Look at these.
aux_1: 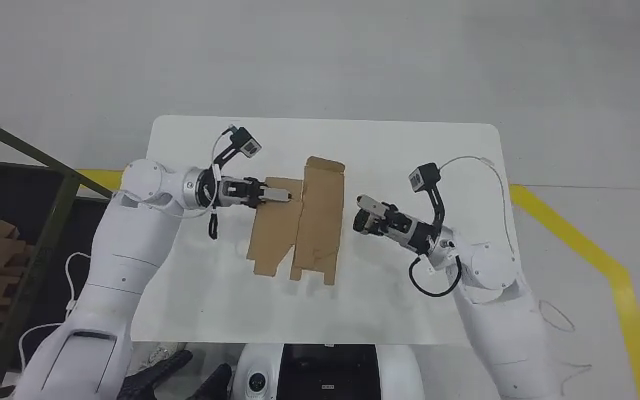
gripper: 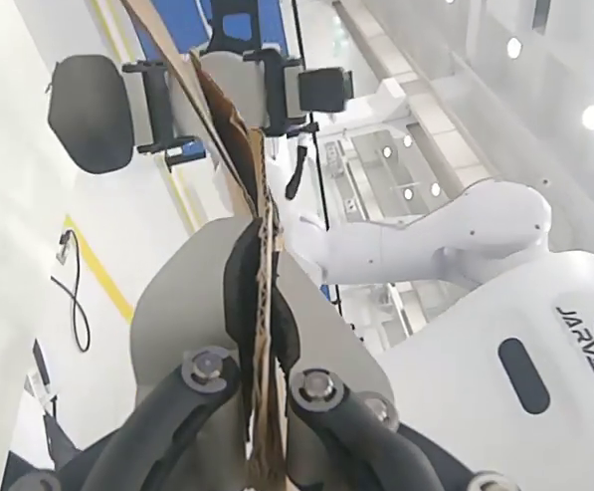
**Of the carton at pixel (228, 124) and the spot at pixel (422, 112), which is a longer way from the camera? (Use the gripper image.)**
Looks like the spot at pixel (422, 112).

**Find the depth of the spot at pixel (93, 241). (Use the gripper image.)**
Around 2.01m.

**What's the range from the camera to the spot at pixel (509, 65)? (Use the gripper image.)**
Close to 6.30m.

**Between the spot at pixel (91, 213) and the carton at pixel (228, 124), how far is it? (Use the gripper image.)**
I get 2.10m.

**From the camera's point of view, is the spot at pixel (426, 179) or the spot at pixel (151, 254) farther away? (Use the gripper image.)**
the spot at pixel (426, 179)

